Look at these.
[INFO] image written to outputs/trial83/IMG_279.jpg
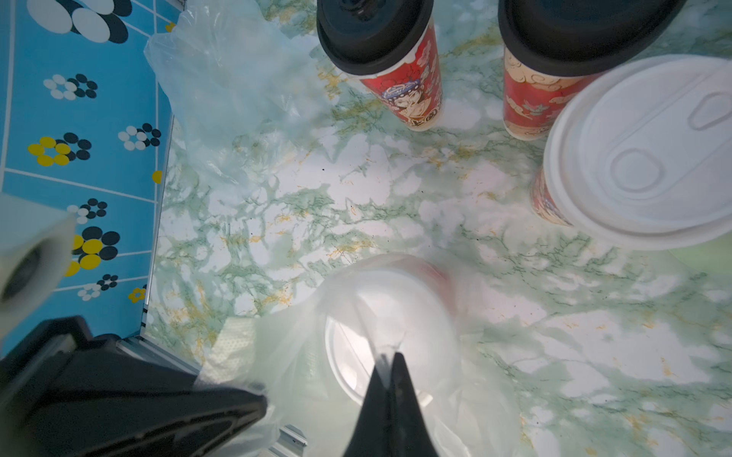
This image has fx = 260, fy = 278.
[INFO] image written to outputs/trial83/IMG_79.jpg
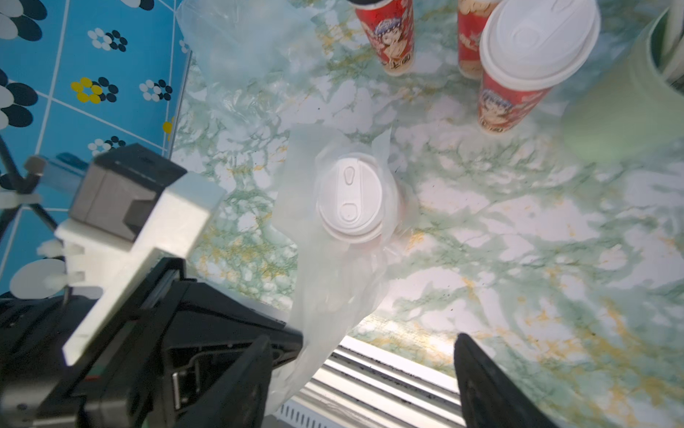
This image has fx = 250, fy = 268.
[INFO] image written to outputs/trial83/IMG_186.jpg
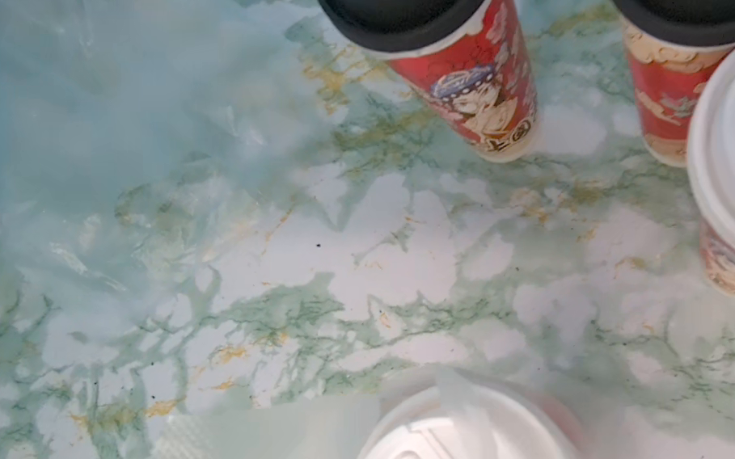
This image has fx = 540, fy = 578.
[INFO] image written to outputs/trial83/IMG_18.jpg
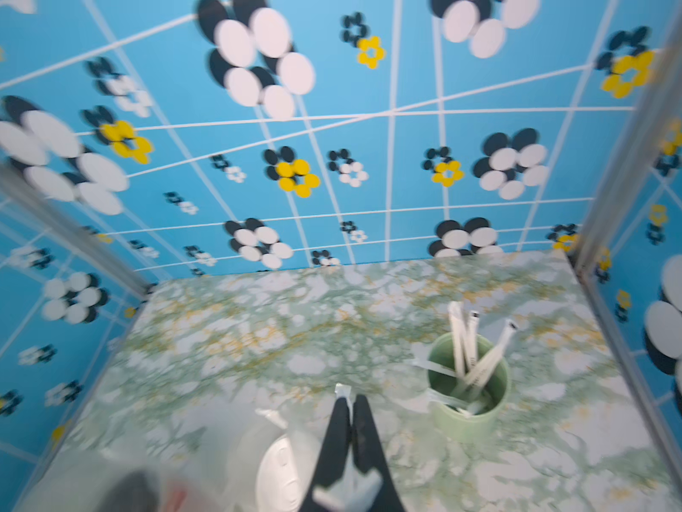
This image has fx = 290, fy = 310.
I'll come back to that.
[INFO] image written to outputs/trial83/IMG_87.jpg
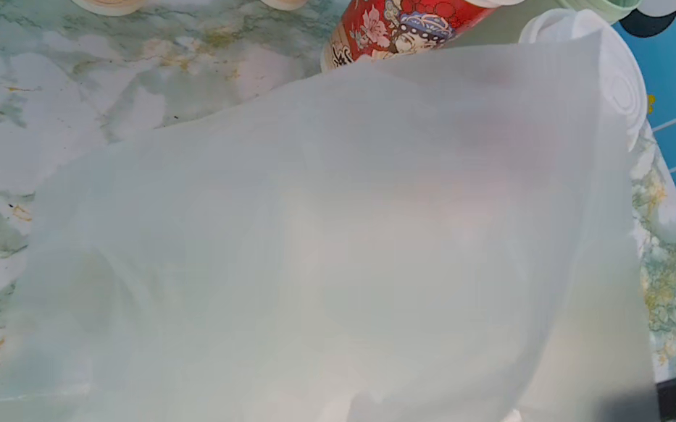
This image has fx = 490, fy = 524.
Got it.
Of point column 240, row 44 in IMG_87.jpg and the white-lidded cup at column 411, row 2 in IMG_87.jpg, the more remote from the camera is point column 240, row 44 in IMG_87.jpg.
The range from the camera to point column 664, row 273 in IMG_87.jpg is 55.0 cm.
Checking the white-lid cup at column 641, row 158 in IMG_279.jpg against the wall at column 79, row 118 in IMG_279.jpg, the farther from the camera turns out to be the wall.
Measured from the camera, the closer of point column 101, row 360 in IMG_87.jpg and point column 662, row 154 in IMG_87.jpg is point column 101, row 360 in IMG_87.jpg.
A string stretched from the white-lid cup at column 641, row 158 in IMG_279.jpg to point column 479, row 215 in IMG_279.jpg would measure 18.5 cm.
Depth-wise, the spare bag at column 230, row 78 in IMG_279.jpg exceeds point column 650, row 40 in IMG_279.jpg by 31.8 cm.
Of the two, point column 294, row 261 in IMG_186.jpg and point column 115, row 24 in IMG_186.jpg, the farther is point column 115, row 24 in IMG_186.jpg.
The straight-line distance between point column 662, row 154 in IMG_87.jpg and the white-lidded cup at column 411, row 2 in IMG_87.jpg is 53.6 cm.
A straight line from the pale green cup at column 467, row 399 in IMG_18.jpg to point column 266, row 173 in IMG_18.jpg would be 50.0 cm long.
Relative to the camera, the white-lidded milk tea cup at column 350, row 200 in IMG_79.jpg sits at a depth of 25.1 cm.
